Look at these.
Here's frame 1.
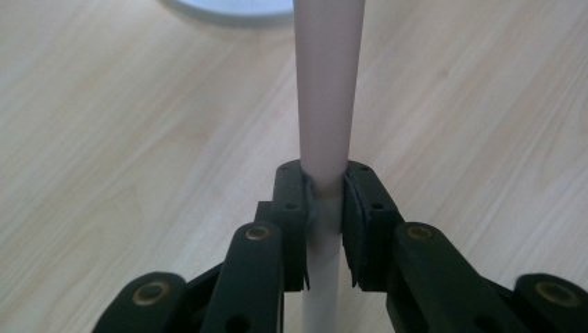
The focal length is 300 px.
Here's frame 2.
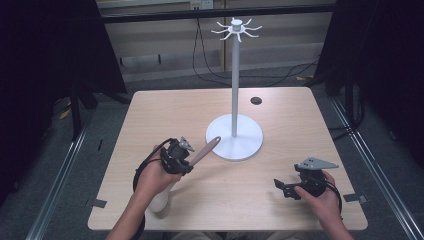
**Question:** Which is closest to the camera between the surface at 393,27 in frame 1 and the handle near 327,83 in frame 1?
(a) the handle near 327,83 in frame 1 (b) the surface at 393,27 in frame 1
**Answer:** a

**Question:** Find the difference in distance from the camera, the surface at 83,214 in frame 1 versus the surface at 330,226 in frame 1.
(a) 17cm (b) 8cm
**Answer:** b

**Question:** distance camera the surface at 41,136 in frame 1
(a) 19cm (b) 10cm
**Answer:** a

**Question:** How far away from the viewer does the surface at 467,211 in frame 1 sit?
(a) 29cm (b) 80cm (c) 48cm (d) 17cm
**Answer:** d

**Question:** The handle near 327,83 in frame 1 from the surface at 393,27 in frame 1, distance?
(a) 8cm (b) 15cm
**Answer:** b

